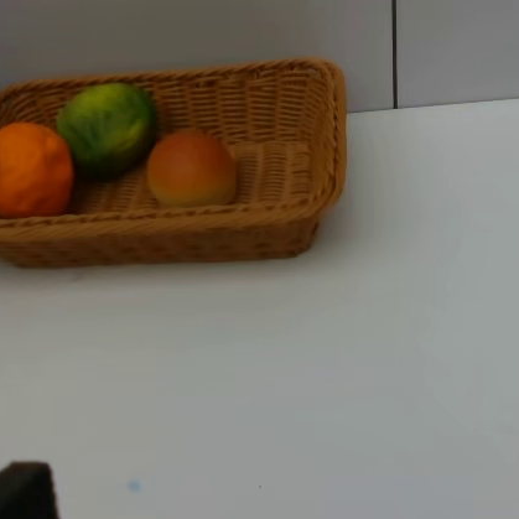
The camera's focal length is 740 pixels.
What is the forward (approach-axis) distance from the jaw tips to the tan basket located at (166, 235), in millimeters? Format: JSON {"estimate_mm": 392}
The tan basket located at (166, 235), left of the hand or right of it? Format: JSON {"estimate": "left"}
